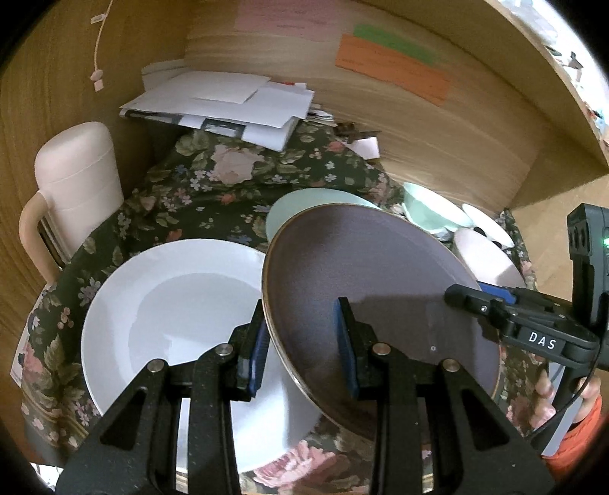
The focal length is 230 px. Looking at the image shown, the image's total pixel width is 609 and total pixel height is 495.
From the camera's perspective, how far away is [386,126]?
358 millimetres

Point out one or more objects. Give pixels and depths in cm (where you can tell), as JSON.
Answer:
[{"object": "purple plate", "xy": [381, 289], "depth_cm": 16.3}, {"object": "white plate", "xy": [171, 316], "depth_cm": 16.1}, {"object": "floral cloth", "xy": [213, 198], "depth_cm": 28.0}, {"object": "pale jug", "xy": [76, 183]}]

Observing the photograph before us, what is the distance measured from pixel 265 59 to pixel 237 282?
1.128 ft

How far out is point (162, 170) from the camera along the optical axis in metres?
0.235

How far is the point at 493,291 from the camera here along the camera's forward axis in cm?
16.1

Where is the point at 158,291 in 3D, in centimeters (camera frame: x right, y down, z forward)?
(-12.4, 3.9, 16.8)

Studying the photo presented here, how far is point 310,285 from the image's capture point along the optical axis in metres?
0.137

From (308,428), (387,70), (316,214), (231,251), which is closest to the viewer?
(308,428)

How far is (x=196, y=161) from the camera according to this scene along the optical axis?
245mm

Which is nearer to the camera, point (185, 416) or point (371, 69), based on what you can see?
point (185, 416)

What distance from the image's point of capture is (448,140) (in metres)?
0.355

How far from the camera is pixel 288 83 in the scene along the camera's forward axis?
0.313 metres

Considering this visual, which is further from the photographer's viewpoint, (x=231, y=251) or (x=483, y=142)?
(x=483, y=142)

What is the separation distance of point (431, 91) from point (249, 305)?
0.430 metres

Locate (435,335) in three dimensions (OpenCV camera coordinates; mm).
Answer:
(99, 67, 146)

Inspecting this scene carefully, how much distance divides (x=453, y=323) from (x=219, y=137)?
0.960 ft

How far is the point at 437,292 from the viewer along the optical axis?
0.171m

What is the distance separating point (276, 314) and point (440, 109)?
43.6 cm
